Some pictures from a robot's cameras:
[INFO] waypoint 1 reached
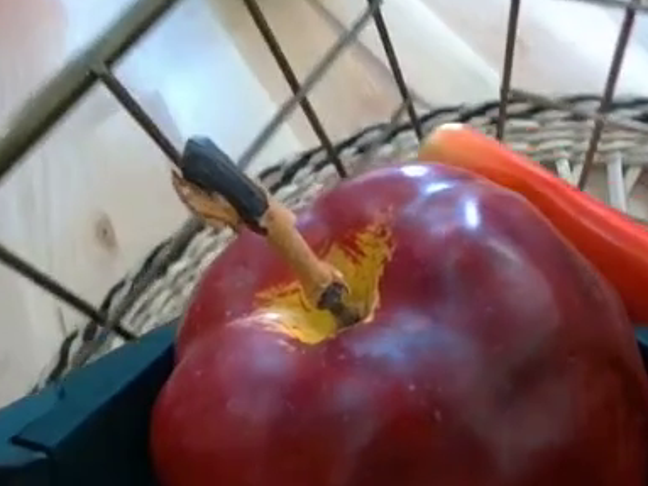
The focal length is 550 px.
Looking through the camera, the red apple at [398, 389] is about 62 millimeters away.
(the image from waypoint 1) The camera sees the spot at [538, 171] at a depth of 117 millimeters.
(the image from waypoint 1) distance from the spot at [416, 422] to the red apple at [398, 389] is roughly 4 millimeters
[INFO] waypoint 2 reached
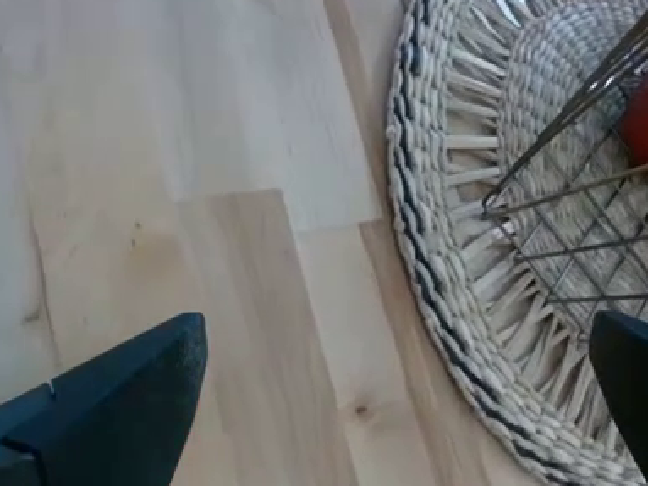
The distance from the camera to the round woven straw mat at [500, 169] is 262 millimeters.
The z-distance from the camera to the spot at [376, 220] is 233 millimeters.
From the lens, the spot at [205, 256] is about 201 millimeters away.
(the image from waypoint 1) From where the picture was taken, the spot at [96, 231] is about 247 millimeters away.
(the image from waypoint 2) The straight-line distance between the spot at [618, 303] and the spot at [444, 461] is 127 millimeters.
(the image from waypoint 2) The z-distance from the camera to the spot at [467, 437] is 224 millimeters.
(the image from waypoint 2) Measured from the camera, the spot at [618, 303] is 269 millimeters away.
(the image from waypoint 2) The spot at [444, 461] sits 218 millimeters from the camera.
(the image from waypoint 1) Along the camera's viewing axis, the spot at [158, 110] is 278 millimeters out.
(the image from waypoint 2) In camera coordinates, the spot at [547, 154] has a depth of 275 millimeters.
